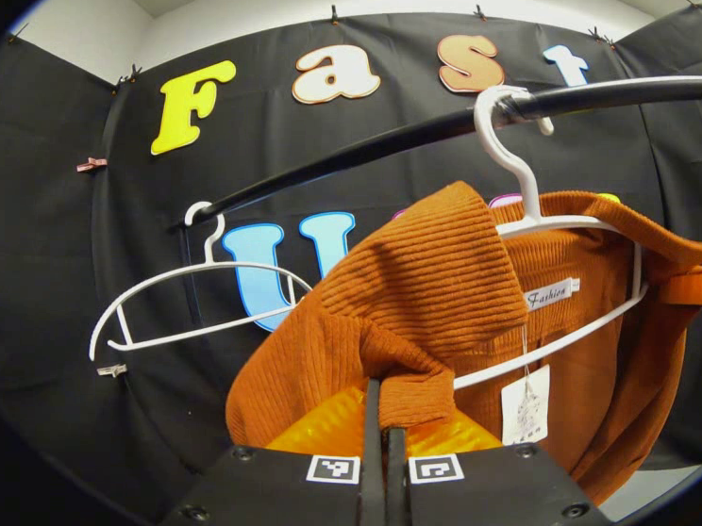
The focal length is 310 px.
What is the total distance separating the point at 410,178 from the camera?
28.08 inches

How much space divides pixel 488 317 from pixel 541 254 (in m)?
0.103

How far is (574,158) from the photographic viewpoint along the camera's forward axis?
665 mm

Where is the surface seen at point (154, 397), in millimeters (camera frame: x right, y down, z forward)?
(-717, 562, 809)

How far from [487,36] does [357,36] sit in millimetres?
446

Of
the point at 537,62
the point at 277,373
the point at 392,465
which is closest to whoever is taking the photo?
the point at 392,465

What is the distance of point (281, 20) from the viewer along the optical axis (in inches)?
28.26

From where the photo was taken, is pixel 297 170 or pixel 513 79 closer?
pixel 297 170

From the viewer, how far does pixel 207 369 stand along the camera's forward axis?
80.2 centimetres

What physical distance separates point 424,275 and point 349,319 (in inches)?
1.55

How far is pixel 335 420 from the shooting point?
0.102m

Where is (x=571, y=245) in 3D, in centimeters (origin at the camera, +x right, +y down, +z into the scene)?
(16.3, -1.1, 18.1)

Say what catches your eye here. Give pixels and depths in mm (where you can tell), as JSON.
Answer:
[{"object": "empty white hanger", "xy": [193, 308]}, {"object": "paper tag", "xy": [526, 404]}, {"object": "black rail", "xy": [363, 153], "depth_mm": 218}]

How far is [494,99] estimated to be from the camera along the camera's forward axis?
14.0 centimetres

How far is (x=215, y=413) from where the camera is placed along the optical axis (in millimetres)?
822

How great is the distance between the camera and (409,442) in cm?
8.6

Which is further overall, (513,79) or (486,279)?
(513,79)

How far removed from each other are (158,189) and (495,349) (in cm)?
94.1
